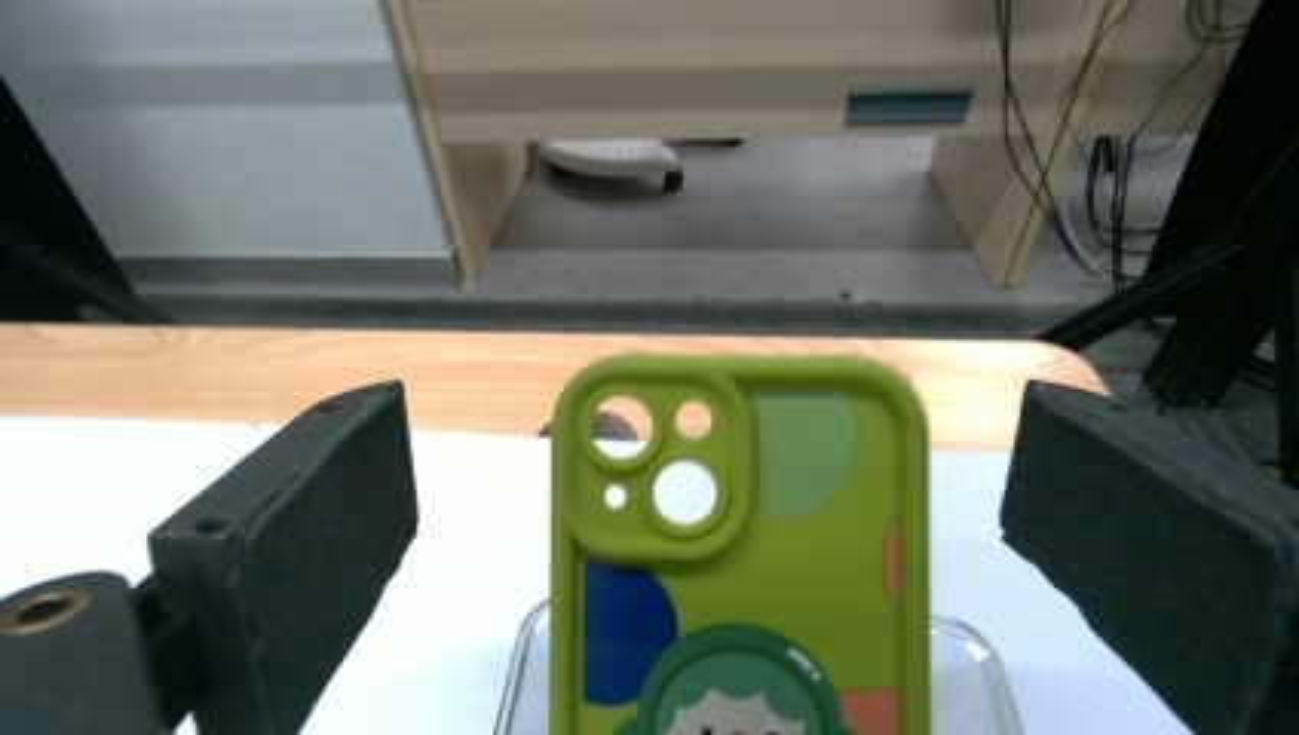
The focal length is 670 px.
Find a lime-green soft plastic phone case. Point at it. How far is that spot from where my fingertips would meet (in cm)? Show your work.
Where the fingertips would meet: at (700, 405), depth ~ 11.2 cm
Lime-green soft plastic phone case: at (742, 546), depth ~ 13.7 cm
Ahead = object depth - fingertip depth = 13.7 - 11.2 = 2.5 cm
Right of the fingertips ~ 1.1 cm
Down from the fingertips ~ 3.0 cm
Distance = sqrt(ahead**2 + right**2 + down**2) = sqrt(2.5**2 + 1.1**2 + 3.0**2) = 4.1 cm
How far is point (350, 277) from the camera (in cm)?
152.4
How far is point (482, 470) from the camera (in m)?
0.278
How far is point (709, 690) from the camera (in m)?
0.134
